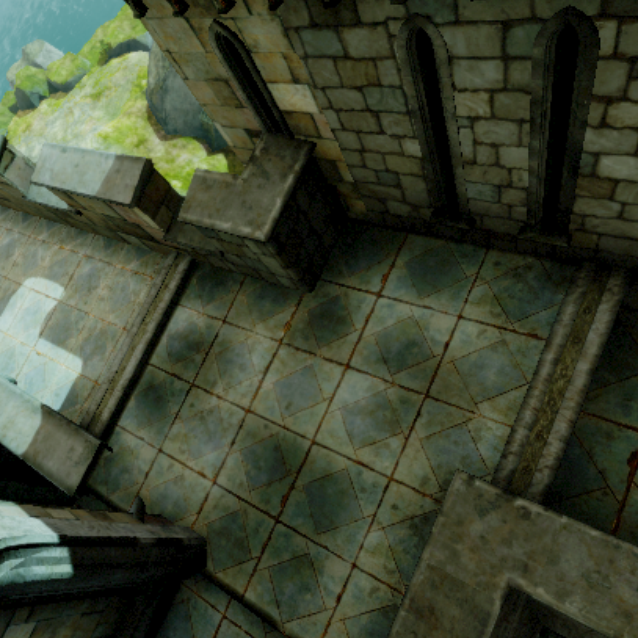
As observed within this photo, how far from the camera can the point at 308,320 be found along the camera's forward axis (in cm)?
663

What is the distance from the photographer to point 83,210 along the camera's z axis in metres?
7.88

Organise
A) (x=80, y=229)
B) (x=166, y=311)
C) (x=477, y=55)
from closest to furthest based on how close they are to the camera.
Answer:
(x=477, y=55)
(x=166, y=311)
(x=80, y=229)

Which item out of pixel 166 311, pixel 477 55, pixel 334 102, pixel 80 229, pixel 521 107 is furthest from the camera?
pixel 80 229

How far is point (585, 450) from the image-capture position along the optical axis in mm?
5143

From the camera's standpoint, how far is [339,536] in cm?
544

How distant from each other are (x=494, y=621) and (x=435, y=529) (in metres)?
0.83

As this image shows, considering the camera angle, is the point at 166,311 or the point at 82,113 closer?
the point at 166,311

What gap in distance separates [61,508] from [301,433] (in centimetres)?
278

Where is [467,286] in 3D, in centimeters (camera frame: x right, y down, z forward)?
(169, -36, 611)

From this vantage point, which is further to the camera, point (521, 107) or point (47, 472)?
point (47, 472)

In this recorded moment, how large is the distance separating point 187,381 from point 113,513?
2.08 m

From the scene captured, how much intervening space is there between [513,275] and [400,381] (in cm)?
173

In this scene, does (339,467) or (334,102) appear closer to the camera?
(334,102)

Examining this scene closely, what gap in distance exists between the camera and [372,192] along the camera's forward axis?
20.2ft

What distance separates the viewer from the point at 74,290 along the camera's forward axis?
877 centimetres

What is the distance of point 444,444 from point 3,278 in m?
9.07

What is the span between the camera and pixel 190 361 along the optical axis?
7004mm

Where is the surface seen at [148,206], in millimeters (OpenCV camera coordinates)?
(-2328, -1513, 6648)

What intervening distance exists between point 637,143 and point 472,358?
250 cm

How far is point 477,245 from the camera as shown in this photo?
6.27 m

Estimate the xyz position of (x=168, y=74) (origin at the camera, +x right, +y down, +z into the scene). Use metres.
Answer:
(-7.03, -11.21, 23.15)

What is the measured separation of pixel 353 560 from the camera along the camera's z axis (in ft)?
17.4
